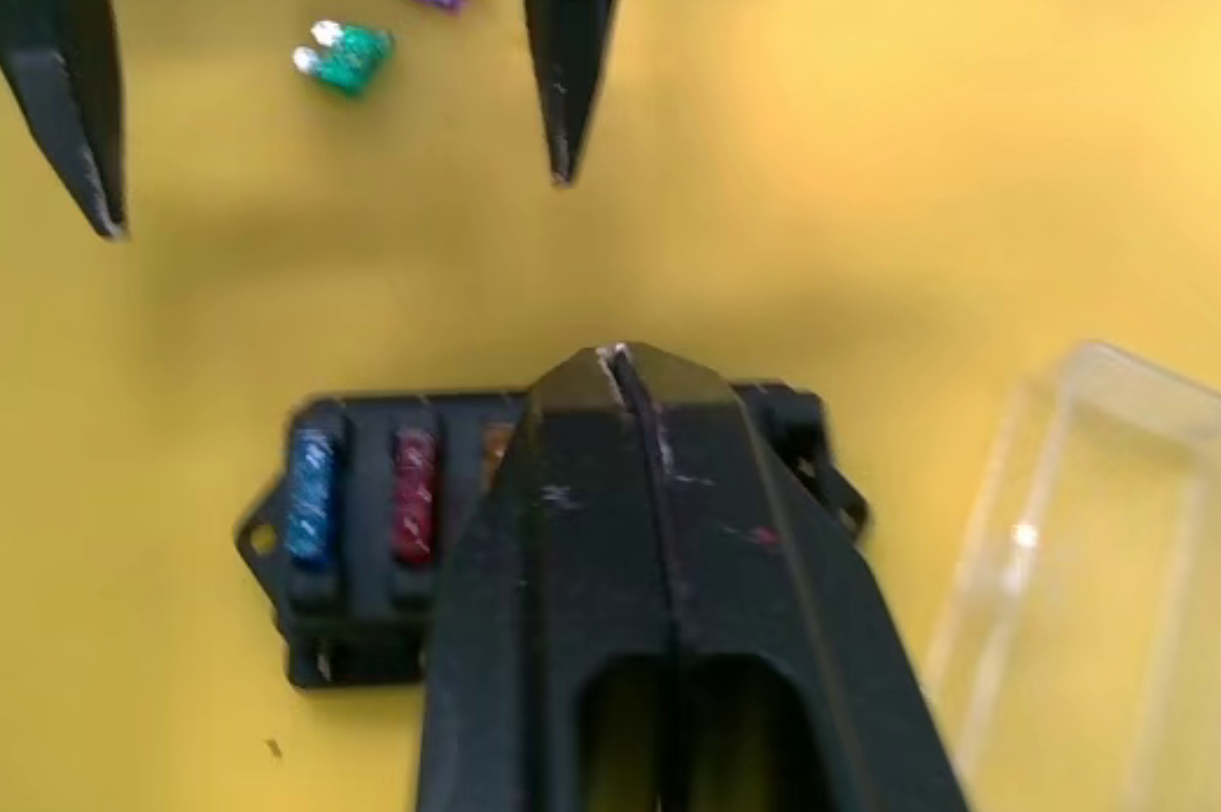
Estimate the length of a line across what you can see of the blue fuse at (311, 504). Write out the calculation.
Actual span ≈ 2.1 cm
Edges: (308, 568), (315, 430)
Apparent span = √((315 − 308)² + (568 − 430)²) = 138 px
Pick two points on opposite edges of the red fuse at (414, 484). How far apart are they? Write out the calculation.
Actual span ≈ 2.1 cm
Edges: (412, 565), (416, 430)
Apparent span = √((416 − 412)² + (565 − 430)²) = 135 px
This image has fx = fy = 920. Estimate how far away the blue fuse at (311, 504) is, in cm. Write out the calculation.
Depth = focal length × actual span ÷ apparent span = 920 × 2.1 ÷ 138 = 14.0 cm
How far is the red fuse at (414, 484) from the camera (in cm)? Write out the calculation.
Depth = focal length × actual span ÷ apparent span = 920 × 2.1 ÷ 135 = 14.3 cm
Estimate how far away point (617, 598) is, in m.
0.06
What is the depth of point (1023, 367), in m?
0.18
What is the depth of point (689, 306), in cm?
18.8
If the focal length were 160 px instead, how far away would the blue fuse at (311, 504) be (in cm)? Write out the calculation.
Depth = focal length × actual span ÷ apparent span = 160 × 2.1 ÷ 138 = 2.4 cm
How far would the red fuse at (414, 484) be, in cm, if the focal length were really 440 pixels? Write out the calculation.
Depth = focal length × actual span ÷ apparent span = 440 × 2.1 ÷ 135 = 6.8 cm
